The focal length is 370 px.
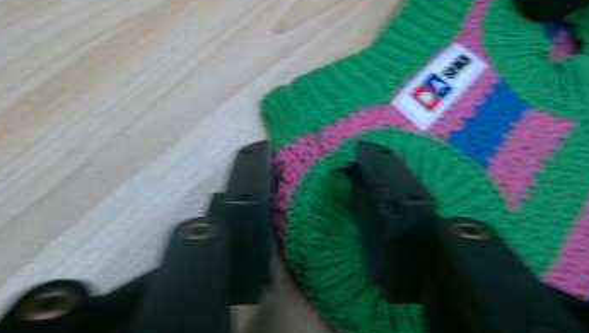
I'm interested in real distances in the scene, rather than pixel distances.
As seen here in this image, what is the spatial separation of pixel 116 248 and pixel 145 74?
2.38 inches

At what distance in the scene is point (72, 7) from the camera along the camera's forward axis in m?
0.136

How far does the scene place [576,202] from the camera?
11.4cm

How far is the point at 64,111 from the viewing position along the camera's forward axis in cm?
11.8

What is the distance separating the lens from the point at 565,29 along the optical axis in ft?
0.476

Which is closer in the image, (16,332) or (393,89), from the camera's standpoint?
(16,332)

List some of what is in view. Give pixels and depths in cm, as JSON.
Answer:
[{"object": "green ribbed armhole", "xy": [328, 238], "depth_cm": 9.1}]

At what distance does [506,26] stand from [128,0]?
5.60 inches

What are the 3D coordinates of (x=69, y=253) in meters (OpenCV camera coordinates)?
(-0.062, 0.024, 0.099)

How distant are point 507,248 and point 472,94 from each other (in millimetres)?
75

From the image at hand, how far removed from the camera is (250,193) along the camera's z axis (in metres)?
0.078

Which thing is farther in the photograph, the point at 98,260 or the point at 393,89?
the point at 393,89

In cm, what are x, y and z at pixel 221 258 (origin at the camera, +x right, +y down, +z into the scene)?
(-1.3, 1.6, 6.4)

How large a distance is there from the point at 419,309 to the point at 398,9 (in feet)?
0.390

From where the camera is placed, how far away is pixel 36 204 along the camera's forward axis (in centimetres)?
10.4

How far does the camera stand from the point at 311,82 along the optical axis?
0.380 feet

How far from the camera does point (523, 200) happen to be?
0.106 meters
